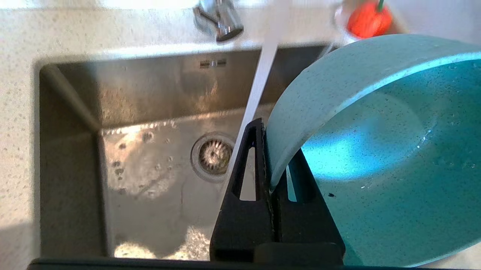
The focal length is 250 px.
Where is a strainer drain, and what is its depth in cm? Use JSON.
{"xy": [211, 153], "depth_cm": 53.0}
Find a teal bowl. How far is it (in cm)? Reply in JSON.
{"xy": [383, 169], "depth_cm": 18.3}
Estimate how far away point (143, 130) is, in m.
0.517
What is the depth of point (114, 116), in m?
0.469
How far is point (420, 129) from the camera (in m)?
0.170
